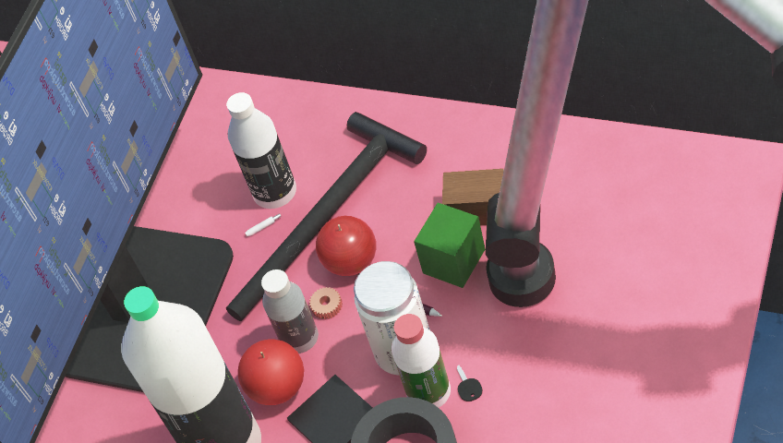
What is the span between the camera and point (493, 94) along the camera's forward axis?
2.16 m

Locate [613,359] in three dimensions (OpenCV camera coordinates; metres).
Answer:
(0.249, 0.155, 1.640)

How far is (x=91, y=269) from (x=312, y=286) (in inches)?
10.78

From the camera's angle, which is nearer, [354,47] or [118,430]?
[118,430]

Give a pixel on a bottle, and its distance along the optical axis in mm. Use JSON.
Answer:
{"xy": [419, 361], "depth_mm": 1560}

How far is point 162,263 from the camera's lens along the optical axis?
71.43 inches

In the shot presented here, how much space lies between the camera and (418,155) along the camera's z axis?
183.5 cm

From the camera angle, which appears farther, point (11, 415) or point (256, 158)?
point (256, 158)

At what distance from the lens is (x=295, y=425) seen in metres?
1.66

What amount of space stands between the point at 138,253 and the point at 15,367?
1.126ft

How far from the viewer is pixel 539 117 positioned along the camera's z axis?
1.43m

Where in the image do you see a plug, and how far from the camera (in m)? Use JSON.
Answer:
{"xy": [262, 225], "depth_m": 1.824}

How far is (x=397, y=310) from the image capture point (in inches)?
61.68

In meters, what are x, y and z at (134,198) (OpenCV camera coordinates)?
(-0.301, -0.026, 1.712)

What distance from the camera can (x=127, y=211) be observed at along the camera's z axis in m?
1.70

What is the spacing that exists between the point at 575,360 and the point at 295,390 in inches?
12.51

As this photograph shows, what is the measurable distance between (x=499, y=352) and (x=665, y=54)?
538 mm

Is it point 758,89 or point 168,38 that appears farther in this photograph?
point 758,89

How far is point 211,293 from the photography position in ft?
5.83
